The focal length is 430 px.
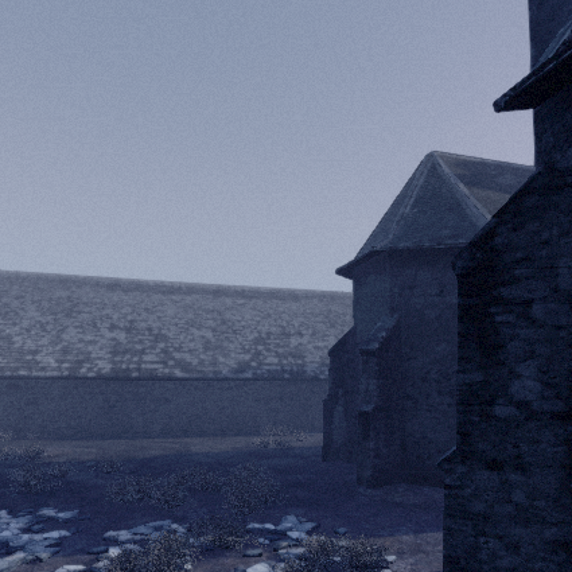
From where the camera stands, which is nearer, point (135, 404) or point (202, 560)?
point (202, 560)

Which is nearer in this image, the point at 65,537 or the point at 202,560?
the point at 202,560

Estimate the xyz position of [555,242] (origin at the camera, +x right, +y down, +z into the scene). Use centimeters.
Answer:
(349, -53, 561)

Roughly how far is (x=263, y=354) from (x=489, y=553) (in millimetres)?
19714

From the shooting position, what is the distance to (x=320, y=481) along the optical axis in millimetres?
12905

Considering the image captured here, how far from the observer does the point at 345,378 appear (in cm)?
1609

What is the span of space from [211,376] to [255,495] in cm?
1178

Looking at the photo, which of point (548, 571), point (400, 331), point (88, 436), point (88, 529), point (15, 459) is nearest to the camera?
point (548, 571)

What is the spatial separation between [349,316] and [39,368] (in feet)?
61.5

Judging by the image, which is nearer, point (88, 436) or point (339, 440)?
point (339, 440)

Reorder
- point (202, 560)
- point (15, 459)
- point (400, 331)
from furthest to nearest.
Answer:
point (15, 459) > point (400, 331) > point (202, 560)

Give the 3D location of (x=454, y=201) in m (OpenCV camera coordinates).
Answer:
(5.62, -2.76, 14.55)

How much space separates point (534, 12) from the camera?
9934mm

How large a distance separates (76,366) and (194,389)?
591 centimetres

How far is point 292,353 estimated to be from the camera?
25.2m

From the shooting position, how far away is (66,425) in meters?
20.3

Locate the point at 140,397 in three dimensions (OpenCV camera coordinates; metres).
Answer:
(-7.31, 5.71, 21.41)

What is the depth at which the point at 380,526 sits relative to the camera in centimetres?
917

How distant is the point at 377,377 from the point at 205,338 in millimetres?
14248

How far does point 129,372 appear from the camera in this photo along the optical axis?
21549mm

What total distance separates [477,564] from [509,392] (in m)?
2.24

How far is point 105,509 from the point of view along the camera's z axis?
10.1 meters

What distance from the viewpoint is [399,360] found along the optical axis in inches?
532
